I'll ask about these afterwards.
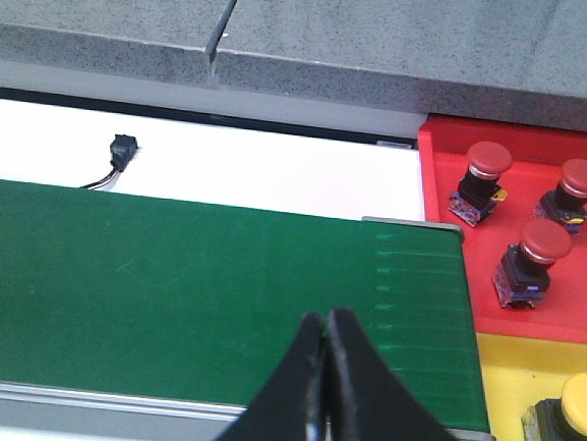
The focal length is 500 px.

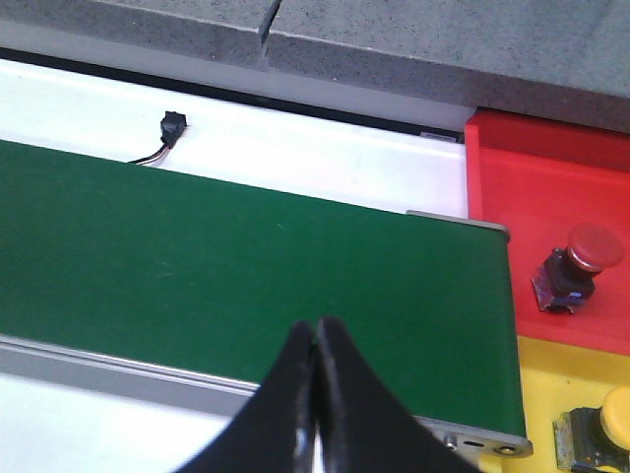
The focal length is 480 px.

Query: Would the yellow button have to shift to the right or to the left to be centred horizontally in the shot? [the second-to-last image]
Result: left
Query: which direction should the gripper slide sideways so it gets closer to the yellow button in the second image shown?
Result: right
